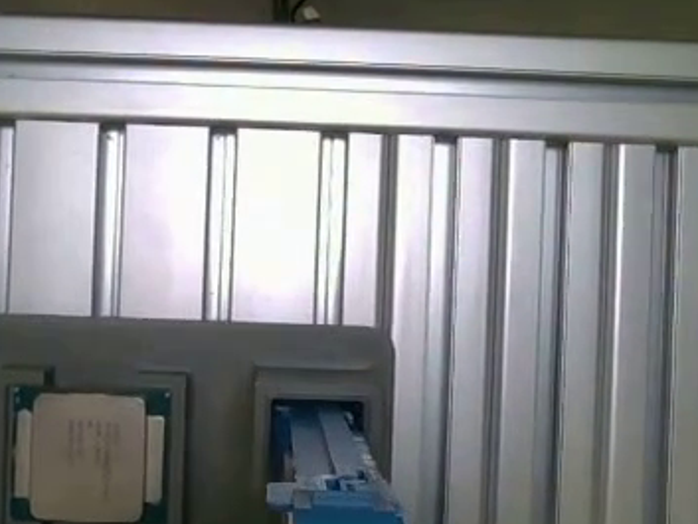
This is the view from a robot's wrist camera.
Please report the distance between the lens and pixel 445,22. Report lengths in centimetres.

About 112 centimetres from the camera.

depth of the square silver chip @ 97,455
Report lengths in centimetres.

Approximately 25 centimetres.

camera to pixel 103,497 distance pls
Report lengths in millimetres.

Maybe 246 millimetres.

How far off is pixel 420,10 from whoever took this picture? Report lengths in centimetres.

About 112 centimetres.

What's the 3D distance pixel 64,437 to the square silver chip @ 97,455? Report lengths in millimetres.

I get 12 millimetres.

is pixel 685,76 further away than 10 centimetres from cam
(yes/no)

Yes.

